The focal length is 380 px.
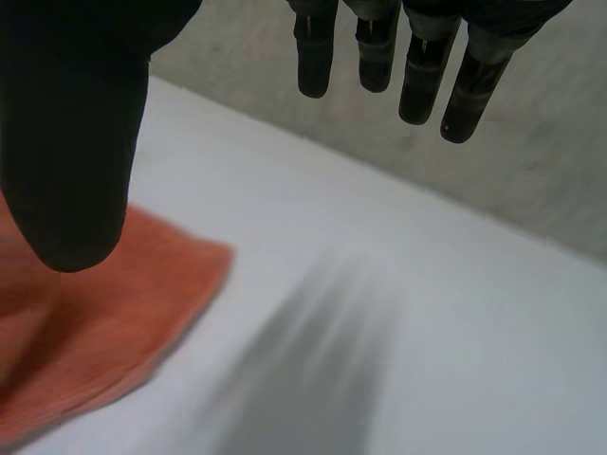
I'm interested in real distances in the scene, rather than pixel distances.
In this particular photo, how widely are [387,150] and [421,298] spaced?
1.256 feet

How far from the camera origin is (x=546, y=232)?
62.6 centimetres

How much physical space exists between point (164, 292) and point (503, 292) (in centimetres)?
36.6

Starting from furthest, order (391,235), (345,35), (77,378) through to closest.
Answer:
(345,35), (391,235), (77,378)

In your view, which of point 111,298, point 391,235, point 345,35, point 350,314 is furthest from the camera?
point 345,35

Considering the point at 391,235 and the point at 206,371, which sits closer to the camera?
the point at 206,371

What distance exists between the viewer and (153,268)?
29.6 cm

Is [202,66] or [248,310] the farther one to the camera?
[202,66]

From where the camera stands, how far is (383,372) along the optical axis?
27.7 cm

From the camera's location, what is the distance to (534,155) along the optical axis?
59.4cm

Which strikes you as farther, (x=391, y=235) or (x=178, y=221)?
(x=391, y=235)

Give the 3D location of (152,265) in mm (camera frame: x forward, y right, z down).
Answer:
(299, -118, 33)

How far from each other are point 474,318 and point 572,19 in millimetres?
455

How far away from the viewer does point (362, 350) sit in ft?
0.95

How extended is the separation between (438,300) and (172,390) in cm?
26.3

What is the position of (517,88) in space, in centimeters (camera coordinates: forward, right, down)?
(56.9, 33.4, -20.9)

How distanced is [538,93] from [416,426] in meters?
0.54

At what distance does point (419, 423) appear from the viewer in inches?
9.84

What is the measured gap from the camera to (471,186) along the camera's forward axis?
65.0cm

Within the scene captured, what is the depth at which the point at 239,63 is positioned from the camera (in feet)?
2.43

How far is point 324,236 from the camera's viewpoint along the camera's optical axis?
417mm

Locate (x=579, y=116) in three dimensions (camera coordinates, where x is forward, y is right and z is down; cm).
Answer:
(55.1, 41.6, -16.2)

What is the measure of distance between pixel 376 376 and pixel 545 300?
0.29m
